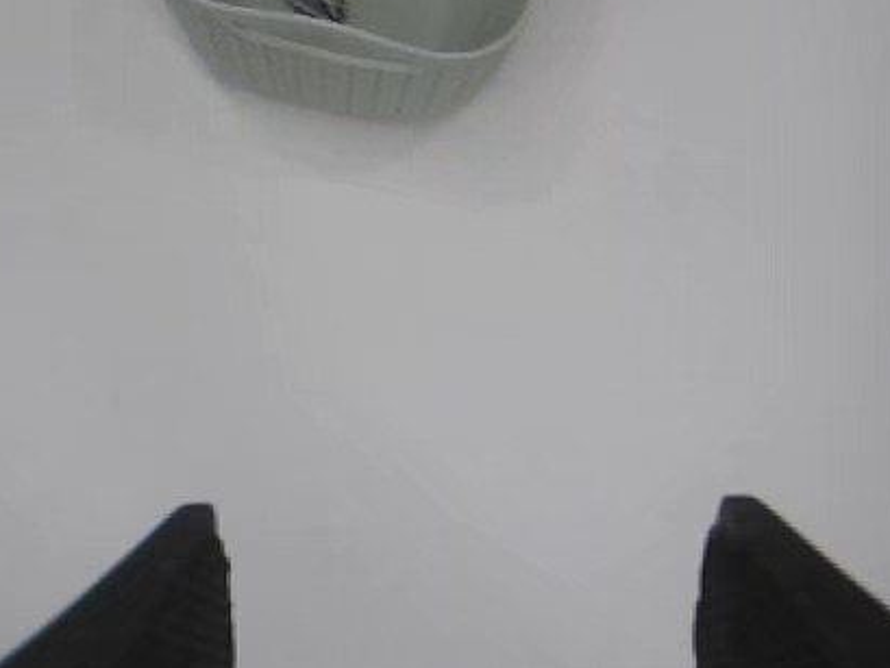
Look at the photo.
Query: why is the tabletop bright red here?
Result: It isn't red, the surface is a plain whitish grey.
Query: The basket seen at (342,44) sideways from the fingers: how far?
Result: 38 mm to the left.
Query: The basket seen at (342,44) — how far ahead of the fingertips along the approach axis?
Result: 300 mm.
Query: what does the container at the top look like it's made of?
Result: It looks like molded plastic.
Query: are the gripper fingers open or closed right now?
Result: They're open, with a wide gap between them.
